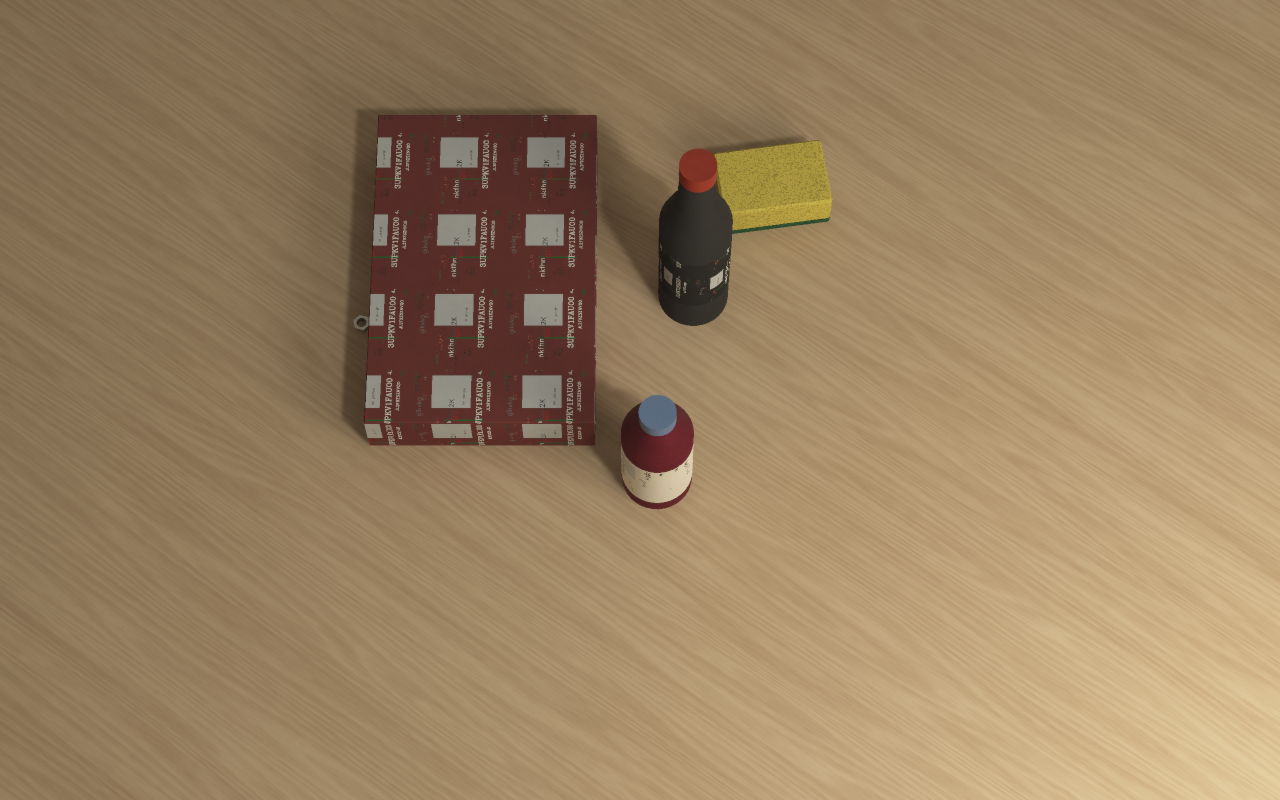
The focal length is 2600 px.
1. how wide is the box located at (x=483, y=281), more than 0.08 m?
Yes.
2. Taking depth into account, what's the distance between the bottle located at (x=695, y=244) and the sponge located at (x=775, y=186) in meters?
Approximately 0.17 m.
3. Whats the length of the box located at (x=483, y=281)
Give it in meters.
Approximately 0.30 m.
